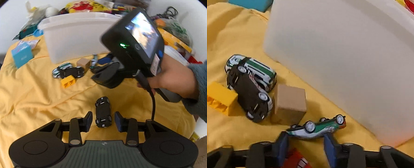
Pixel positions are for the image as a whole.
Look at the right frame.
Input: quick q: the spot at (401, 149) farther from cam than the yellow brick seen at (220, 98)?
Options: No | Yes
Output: Yes
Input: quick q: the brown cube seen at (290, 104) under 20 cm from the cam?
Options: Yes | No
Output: Yes
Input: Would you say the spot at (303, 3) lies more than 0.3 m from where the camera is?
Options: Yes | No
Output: No
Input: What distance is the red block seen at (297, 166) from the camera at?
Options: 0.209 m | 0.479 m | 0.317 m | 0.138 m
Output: 0.138 m
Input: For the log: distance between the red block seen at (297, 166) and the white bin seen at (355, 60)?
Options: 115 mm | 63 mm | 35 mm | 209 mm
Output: 115 mm
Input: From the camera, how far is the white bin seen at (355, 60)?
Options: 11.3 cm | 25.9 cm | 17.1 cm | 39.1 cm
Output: 17.1 cm
